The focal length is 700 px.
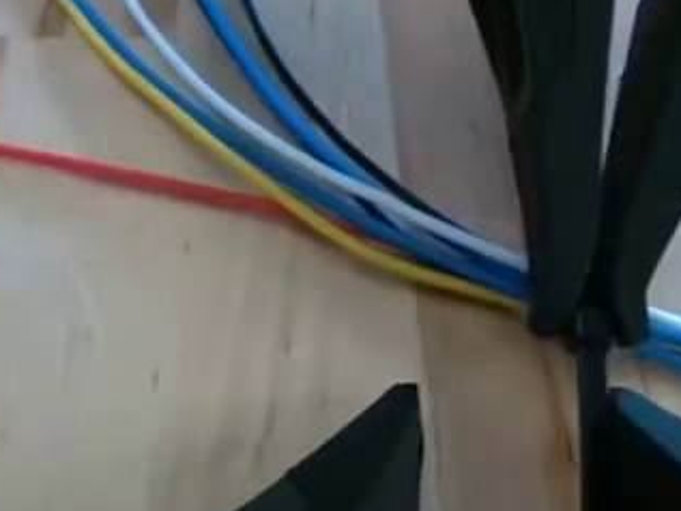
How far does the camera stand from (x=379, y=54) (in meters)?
0.156

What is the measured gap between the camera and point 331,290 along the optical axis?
0.125 metres

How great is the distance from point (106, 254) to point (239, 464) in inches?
1.78

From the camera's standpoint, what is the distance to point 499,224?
5.20 inches

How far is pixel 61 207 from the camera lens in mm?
135

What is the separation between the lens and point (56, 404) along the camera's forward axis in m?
0.115

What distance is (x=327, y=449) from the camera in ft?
0.259

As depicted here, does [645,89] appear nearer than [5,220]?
Yes

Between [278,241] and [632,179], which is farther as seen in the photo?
[278,241]

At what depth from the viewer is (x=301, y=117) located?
0.146 metres

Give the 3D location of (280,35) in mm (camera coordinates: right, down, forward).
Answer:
(-12, -48, 159)

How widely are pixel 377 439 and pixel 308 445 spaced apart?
0.104 ft

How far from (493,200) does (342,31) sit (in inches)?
2.15

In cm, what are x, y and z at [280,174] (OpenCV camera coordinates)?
(-1.1, -1.5, 13.7)

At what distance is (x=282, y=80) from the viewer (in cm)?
15.2

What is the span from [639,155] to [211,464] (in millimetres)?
80

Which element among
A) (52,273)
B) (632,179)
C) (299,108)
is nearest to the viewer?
(632,179)

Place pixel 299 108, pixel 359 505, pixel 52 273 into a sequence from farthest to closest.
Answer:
1. pixel 299 108
2. pixel 52 273
3. pixel 359 505

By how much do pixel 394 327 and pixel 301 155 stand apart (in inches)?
1.51

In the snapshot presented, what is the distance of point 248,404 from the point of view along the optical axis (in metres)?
0.114

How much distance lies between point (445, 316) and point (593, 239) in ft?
0.100

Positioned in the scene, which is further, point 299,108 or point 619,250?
point 299,108

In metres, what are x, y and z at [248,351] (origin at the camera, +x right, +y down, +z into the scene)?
(-0.015, 0.016, 0.119)
